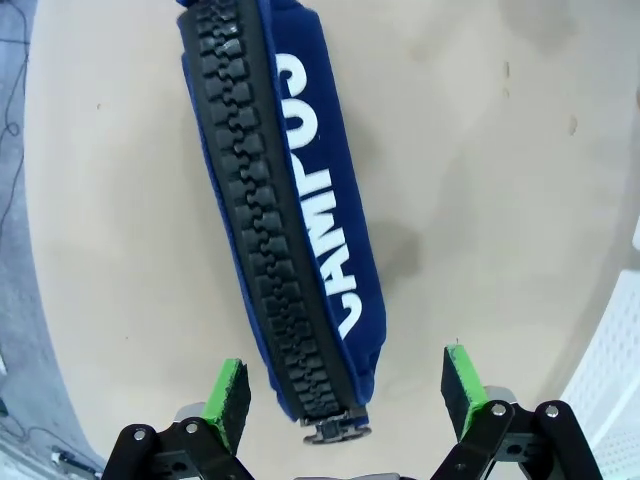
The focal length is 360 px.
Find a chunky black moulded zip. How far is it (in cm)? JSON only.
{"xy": [223, 35], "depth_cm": 9.9}
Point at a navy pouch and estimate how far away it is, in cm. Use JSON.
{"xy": [256, 65], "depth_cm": 10.2}
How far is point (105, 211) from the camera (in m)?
0.211
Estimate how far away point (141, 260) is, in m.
0.222
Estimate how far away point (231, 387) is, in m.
0.120
